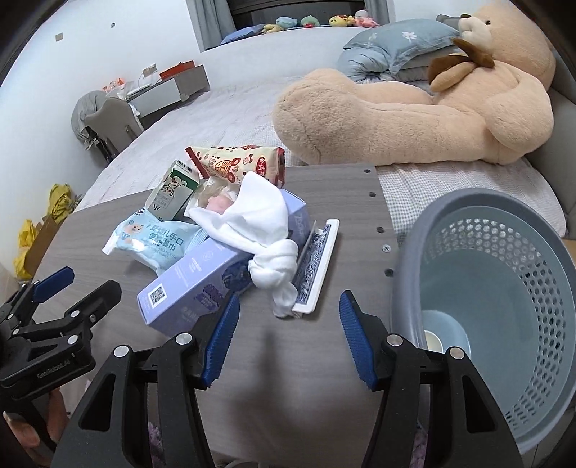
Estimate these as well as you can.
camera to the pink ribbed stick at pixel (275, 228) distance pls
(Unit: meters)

no pink ribbed stick in view

Locate a white cloth and estimate the distance from the camera (meters).

(266, 234), 0.138 m

